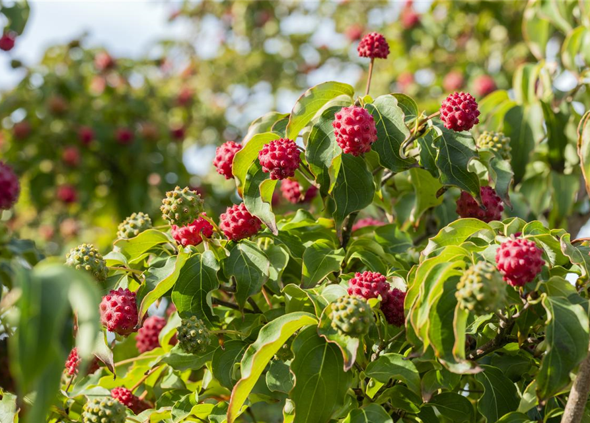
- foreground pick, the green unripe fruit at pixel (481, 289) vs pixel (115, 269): the green unripe fruit at pixel (481, 289)
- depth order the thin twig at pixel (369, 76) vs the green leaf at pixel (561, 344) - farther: the thin twig
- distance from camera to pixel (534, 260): 450 mm
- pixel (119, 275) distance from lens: 540 mm
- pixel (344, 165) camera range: 525 mm
